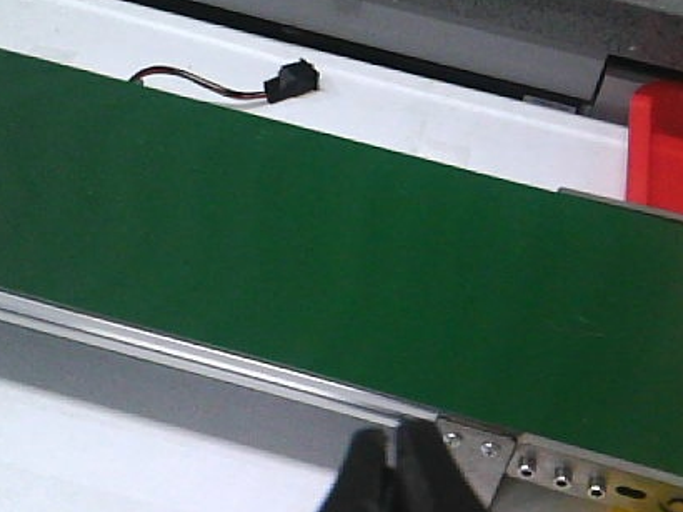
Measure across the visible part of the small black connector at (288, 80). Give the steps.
True size: about 4.0 cm
Opposite edges: (264, 89), (317, 71)
Size in pixels = sqrt((317 - 264)^2 + (89 - 71)^2) = 56 px
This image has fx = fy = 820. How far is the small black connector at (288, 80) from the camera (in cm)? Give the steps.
Depth = focal length * true size / size in pixels = 820 * 4.0 / 56 = 58.6 cm
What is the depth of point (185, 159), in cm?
40.9
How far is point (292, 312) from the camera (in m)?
0.354
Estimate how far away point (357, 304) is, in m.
0.361
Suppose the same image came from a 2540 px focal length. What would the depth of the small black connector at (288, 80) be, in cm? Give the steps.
Depth = focal length * true size / size in pixels = 2540 * 4.0 / 56 = 181.4 cm
